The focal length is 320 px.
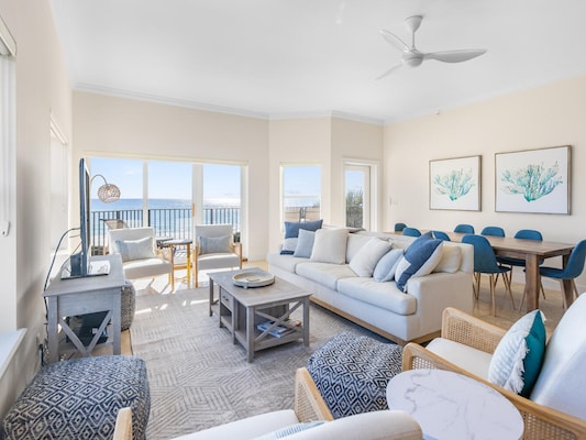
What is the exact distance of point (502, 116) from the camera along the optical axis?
4.82 m

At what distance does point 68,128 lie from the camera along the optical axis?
427 centimetres

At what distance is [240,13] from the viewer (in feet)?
9.64

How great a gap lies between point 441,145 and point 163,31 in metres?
4.72

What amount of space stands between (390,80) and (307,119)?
1.97 meters

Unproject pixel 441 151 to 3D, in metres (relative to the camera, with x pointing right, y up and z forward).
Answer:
(2.68, 1.24, 5.73)

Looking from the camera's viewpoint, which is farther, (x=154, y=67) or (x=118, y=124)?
(x=118, y=124)

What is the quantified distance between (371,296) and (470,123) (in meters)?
4.05

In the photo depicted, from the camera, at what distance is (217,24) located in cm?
314

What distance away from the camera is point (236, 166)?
6151 millimetres

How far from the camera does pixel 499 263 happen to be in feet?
13.4

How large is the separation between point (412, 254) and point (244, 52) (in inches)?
114

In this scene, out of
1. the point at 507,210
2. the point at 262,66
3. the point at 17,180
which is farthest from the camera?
the point at 507,210

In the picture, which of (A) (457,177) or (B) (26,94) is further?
(A) (457,177)

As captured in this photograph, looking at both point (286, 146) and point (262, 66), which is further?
point (286, 146)

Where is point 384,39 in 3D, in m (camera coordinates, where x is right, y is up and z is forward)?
(0.92, 1.82, 3.20)

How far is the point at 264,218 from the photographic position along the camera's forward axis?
6.35 m

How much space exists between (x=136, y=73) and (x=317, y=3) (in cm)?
278

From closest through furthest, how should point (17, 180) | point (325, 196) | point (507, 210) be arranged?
point (17, 180) → point (507, 210) → point (325, 196)

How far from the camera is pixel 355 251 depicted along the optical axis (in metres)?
3.84

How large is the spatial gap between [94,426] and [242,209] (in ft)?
16.9

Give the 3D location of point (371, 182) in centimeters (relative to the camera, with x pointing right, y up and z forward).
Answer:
(168, 81, 684)

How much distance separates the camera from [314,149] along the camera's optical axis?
20.2ft
